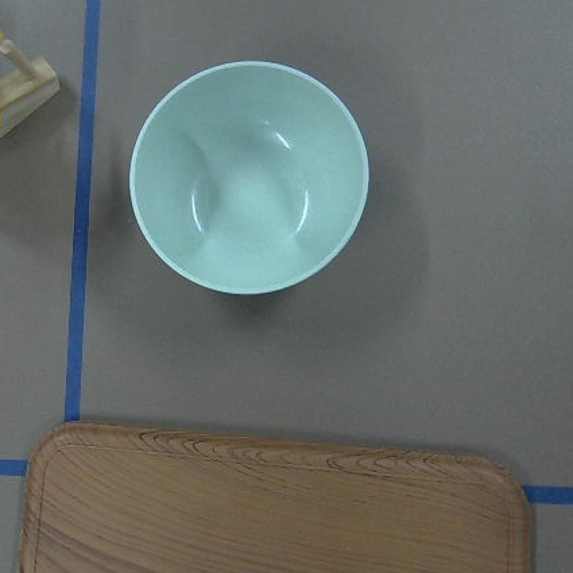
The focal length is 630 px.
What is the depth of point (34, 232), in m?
0.427
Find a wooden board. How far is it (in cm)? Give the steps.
Pixel: (148, 519)
Endpoints: (26, 518), (527, 518)
Apparent span = 527 − 26 = 501 px
Physical span ≈ 29.9 cm
Distance from the camera = focal length × physical span / apparent span = 630 × 29.9 / 501 = 37.6 cm
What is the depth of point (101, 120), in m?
0.432
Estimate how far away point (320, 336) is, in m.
0.395
